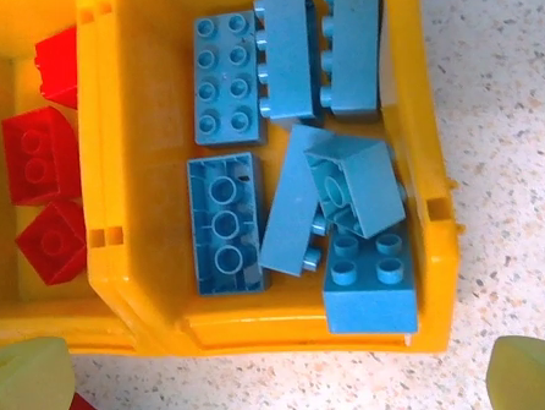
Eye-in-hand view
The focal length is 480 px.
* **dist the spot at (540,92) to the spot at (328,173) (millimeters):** 108
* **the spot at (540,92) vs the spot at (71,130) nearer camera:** spot at (540,92)
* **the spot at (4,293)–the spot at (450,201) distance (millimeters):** 240
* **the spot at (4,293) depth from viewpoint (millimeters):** 265
